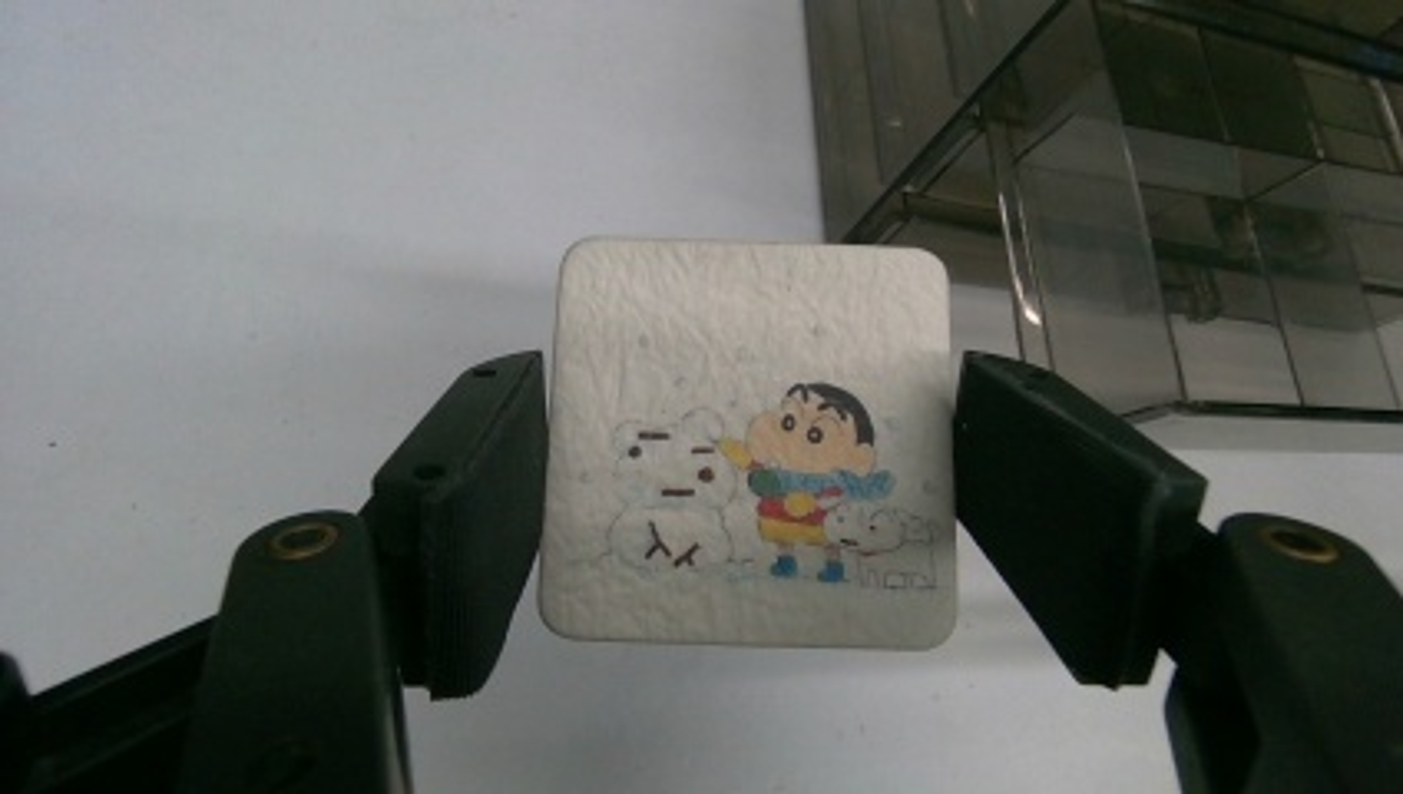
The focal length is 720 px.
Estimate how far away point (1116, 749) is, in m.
0.203
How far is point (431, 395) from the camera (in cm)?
17.8
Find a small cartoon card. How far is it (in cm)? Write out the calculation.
Pixel: (752, 491)
Edge pixels: (550, 439), (947, 449)
Span in pixels = sqrt((947 - 550)^2 + (449 - 439)^2) = 397 px
Real span: about 5.1 cm
Depth = focal length * real span / span in pixels = 720 * 5.1 / 397 = 9.2 cm
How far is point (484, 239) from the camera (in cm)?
19.6
